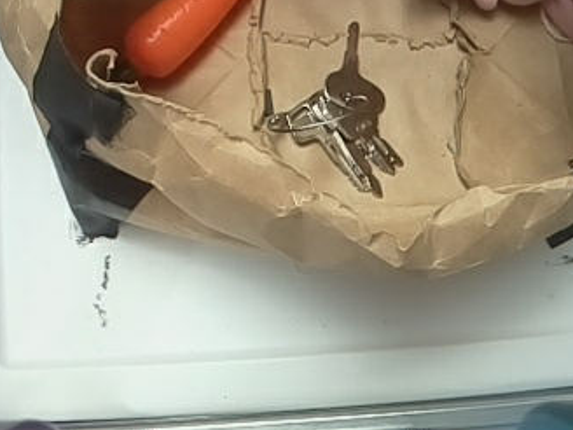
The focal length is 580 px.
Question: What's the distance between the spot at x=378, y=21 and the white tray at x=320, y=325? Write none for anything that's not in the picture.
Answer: about 16.2 cm

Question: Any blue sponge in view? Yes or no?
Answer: no

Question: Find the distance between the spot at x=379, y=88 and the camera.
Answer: about 30.6 cm

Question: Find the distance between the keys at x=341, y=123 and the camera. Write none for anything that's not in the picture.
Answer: about 29.8 cm

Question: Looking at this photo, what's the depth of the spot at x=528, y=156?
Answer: about 29.6 cm

